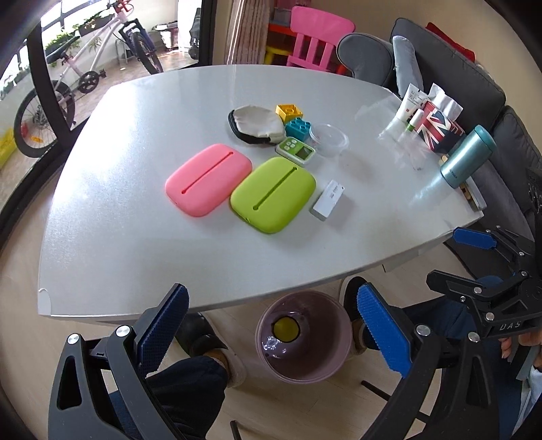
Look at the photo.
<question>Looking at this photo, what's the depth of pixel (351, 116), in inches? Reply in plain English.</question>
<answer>14.1 inches from the camera.</answer>
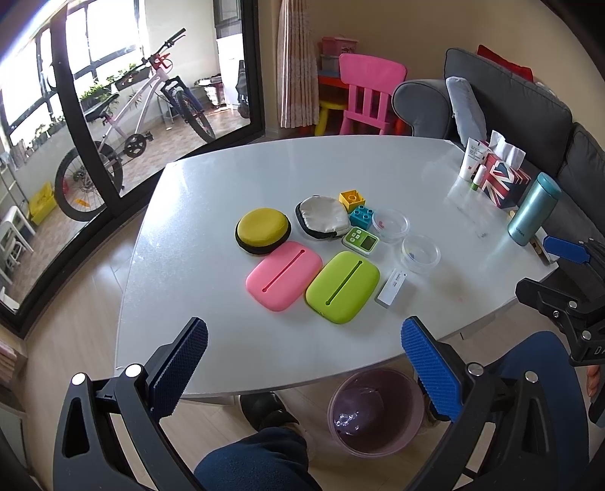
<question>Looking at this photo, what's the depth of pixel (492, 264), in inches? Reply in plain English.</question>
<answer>12.3 inches from the camera.</answer>
